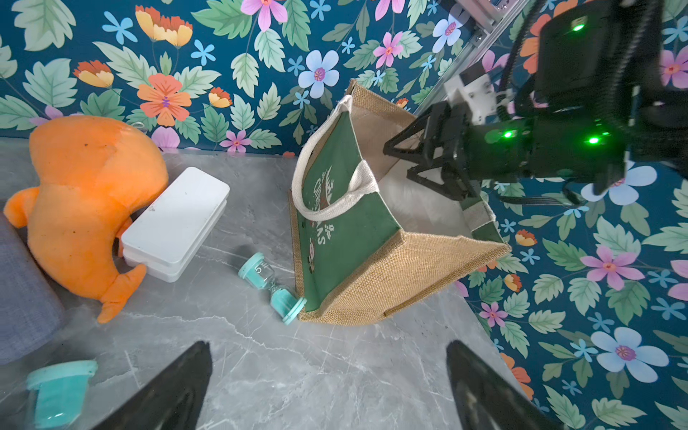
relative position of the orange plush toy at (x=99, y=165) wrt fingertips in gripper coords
left: 25.5 cm, up: 1.6 cm, forward: 19.6 cm
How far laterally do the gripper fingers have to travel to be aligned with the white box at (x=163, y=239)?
left: 20.0 cm
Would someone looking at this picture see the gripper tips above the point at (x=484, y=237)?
no
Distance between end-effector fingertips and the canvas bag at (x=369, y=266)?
16.8 cm
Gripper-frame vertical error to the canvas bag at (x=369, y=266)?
down: 7.4 cm
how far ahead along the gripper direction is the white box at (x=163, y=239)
18.1 cm
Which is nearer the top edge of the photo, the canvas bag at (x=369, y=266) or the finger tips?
the canvas bag at (x=369, y=266)
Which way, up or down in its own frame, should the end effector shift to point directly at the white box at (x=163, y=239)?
down
